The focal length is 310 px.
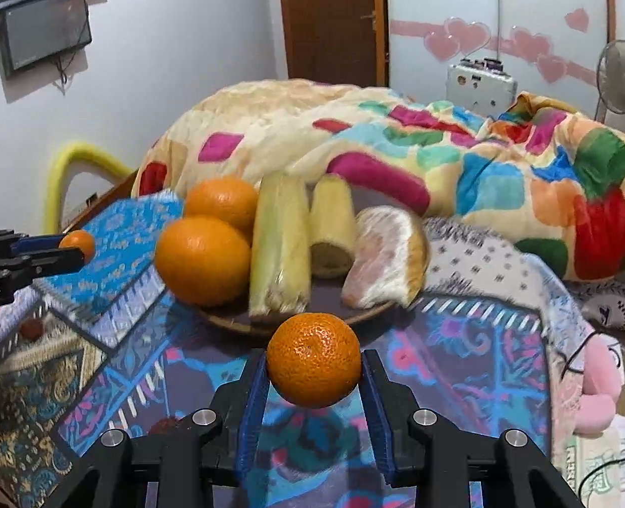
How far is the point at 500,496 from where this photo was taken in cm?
4.6

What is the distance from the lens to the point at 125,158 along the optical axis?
127.5 cm

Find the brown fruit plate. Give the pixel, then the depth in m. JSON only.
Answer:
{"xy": [239, 320], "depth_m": 0.173}

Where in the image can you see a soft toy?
(595, 388)

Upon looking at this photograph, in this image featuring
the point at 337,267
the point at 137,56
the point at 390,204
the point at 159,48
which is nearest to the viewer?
the point at 337,267

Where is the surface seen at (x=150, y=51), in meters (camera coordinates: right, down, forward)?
(-0.833, -1.091, 1.211)

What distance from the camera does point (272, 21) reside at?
2176 millimetres

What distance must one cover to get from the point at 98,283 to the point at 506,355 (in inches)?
13.23

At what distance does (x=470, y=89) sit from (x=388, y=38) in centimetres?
66.5

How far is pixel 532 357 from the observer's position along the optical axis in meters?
0.150

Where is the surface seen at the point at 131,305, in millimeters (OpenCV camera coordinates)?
(-145, 38, 216)

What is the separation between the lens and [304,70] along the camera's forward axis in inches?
95.09

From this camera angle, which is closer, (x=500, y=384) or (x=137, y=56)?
(x=500, y=384)

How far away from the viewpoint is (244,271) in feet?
0.582

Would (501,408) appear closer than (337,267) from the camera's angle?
Yes

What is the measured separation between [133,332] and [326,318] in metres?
0.158

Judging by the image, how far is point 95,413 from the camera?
0.138m

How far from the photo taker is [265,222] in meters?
0.181

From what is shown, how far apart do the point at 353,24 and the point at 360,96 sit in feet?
6.037
